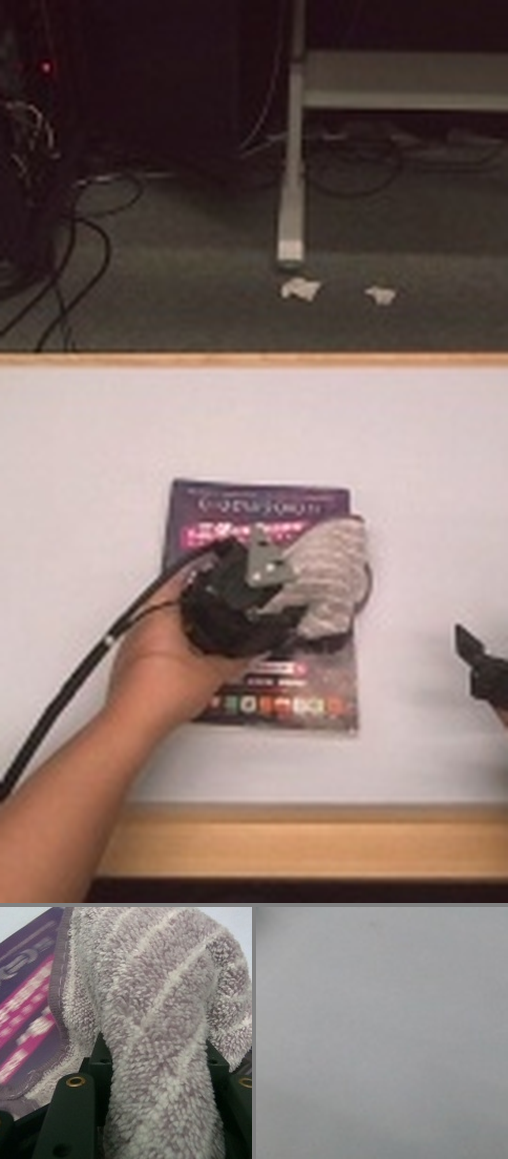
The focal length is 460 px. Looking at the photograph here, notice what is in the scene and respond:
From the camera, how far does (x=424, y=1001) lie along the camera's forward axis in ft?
0.601

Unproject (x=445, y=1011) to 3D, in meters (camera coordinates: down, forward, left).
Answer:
(-0.008, 0.179, -0.024)

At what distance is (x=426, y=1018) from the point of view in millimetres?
177

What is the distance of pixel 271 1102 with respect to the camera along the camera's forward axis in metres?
0.152

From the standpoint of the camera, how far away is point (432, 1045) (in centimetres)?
16.9

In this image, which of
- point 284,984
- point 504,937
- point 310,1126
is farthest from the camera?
point 504,937

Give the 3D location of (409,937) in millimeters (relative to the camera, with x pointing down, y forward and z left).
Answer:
(-43, 209, -12)

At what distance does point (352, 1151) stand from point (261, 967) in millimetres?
94

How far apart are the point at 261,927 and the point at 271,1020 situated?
6.0 centimetres

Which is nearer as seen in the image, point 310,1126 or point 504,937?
point 310,1126

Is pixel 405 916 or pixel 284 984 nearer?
pixel 284 984

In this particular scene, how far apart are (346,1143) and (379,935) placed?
10.3 cm

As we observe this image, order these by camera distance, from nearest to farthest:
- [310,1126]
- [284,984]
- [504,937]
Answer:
1. [310,1126]
2. [284,984]
3. [504,937]

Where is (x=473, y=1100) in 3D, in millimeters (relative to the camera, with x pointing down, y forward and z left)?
(22, 154, -30)

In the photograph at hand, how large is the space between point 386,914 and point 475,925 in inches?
1.64

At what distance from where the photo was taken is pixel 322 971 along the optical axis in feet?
0.634

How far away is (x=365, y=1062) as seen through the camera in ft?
0.535

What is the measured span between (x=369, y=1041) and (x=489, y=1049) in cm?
4.3

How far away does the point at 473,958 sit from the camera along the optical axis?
200mm

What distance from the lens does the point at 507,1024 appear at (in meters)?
0.176

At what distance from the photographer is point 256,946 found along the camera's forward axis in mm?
203
